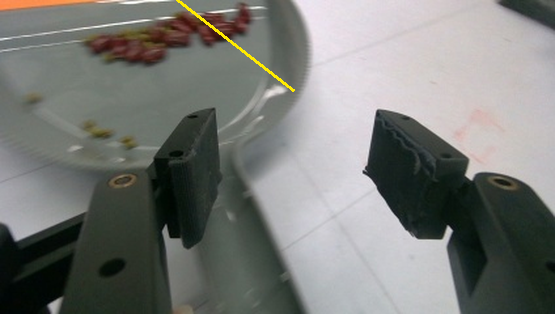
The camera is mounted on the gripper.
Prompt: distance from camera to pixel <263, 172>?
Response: about 157mm

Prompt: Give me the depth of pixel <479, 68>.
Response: about 237mm

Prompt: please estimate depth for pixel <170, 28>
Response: about 186mm

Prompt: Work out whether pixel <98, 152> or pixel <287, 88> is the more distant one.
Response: pixel <287, 88>

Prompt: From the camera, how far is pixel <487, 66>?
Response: about 241mm

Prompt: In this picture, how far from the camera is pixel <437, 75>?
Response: about 223mm

